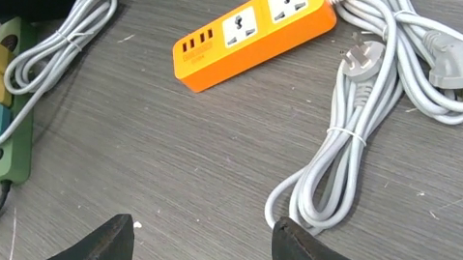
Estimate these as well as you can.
If this photo were flipped horizontally, left to right, would the green power strip at [10, 156] be on the left or right side of the orange power strip at [286, 15]?
right

Suppose a straight sweep across the picture passes the orange power strip at [286, 15] and then the green power strip at [10, 156]. Does it end on the right or left side?
left

Which is nearer to bumping into the bottom border of the picture: the green power strip at [10, 156] or the orange power strip at [286, 15]?
the green power strip

